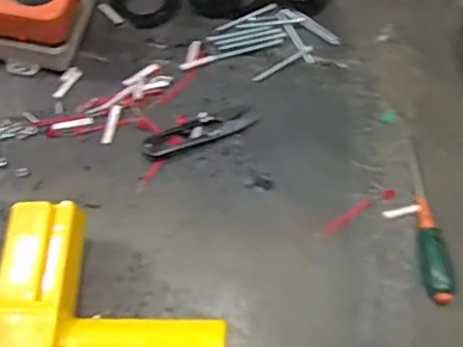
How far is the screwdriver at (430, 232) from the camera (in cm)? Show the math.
Edge pixels: (408, 141), (453, 296)
True size parallel to the image plane ≈ 11.7 cm
Size in the image = √((453 - 408)² + (296 - 141)²) = 161 px
Focal length ≈ 580 px
Depth = focal length · true size / size in the image = 580 · 11.7 / 161 = 42.1 cm
